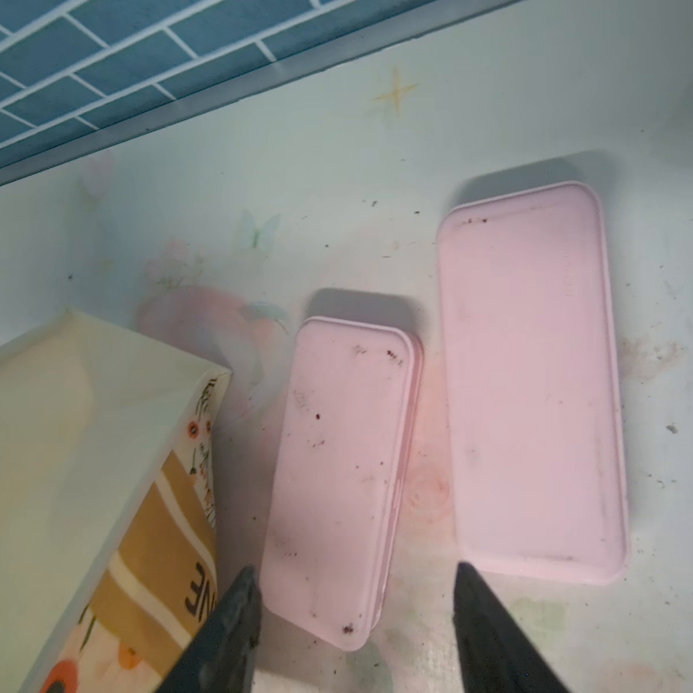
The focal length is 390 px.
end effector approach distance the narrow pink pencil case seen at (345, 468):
0.138m
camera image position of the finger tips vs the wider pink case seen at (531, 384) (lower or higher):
lower
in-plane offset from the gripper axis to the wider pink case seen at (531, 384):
0.102m right; 0.022m down
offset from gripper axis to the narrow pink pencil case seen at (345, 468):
0.002m left; 0.090m down
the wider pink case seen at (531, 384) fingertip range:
0.163m
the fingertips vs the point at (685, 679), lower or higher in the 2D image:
higher
